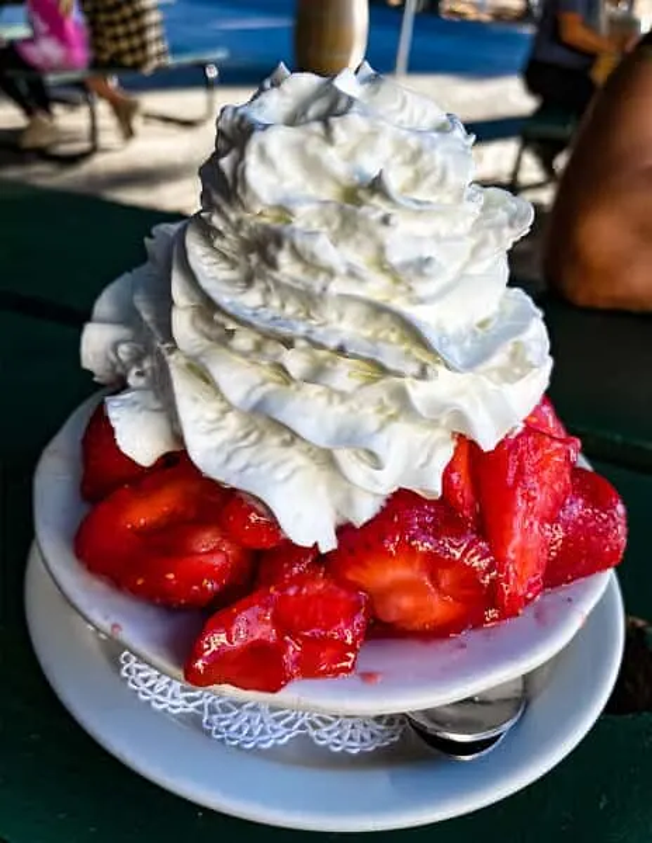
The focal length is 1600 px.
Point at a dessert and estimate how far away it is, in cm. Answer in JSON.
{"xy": [333, 395], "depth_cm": 40.3}
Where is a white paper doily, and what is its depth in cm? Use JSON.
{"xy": [257, 715], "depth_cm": 41.4}
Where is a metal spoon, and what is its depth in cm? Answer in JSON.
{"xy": [471, 721], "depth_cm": 40.6}
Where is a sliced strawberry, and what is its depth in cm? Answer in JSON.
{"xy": [522, 507], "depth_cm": 40.7}
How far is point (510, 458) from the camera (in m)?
0.413
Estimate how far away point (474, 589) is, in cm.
40.0
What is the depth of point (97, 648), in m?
0.426
